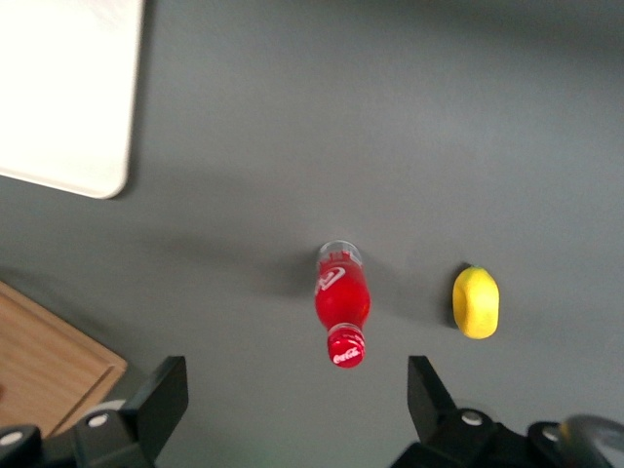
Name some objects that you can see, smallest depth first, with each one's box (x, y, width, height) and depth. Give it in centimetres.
red bottle: [315, 241, 55, 128]; 31.9 cm
white tray: [0, 0, 143, 198]; 38.5 cm
yellow lemon: [452, 266, 47, 73]; 41.3 cm
brown wooden board: [0, 283, 127, 154]; 41.8 cm

